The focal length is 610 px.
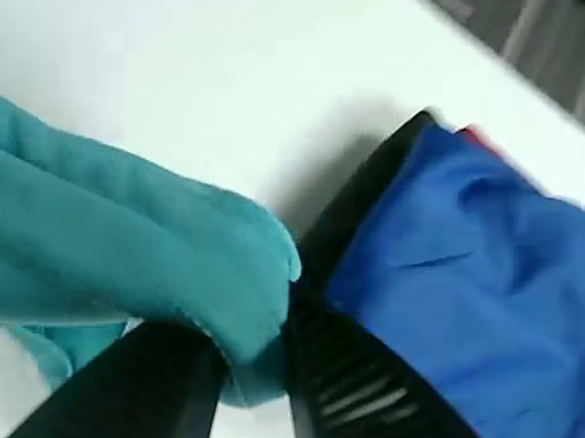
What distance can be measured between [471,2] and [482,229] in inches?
52.70

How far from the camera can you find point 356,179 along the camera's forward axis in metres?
0.34

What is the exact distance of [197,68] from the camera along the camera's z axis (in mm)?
363

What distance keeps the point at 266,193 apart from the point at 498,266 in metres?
0.13

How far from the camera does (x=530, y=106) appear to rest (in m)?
0.45

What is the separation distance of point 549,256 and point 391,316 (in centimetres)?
9.8

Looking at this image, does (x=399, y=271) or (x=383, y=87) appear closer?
(x=399, y=271)

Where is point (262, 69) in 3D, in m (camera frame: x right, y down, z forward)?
(-0.018, -0.093, 0.378)

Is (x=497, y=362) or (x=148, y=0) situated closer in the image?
(x=497, y=362)

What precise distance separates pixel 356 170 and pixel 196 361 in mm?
252

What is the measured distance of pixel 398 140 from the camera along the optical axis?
1.163 ft

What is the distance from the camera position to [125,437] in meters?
0.09

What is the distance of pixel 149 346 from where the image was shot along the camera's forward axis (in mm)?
112

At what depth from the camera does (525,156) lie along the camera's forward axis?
43.4cm

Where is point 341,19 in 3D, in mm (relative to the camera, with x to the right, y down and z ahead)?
(33, -133, 408)

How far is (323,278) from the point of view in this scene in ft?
0.99

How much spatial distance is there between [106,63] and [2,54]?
0.06 metres

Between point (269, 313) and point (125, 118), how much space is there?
0.797 feet

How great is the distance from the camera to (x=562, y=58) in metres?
1.55

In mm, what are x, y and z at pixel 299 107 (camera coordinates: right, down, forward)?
(4, -69, 381)

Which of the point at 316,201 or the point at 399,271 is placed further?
the point at 316,201
